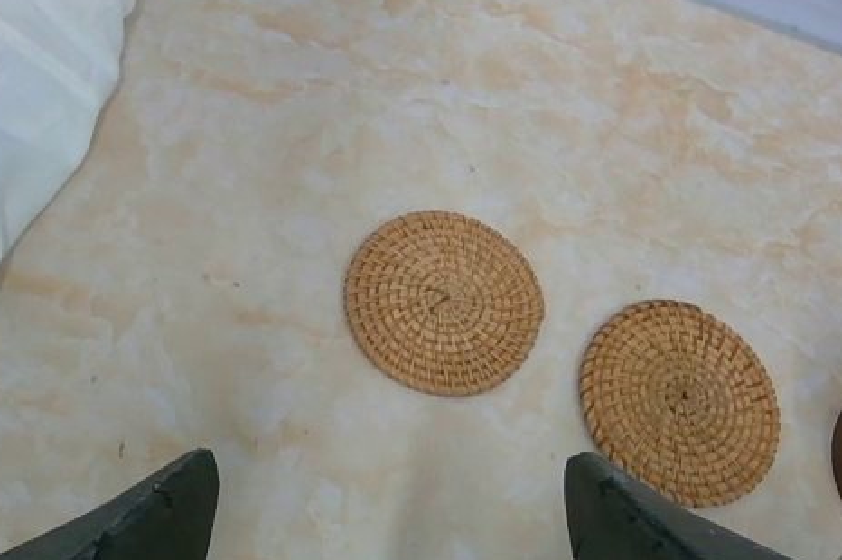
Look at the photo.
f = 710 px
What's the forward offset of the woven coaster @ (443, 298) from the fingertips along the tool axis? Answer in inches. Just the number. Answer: 6.8
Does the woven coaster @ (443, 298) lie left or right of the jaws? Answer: right
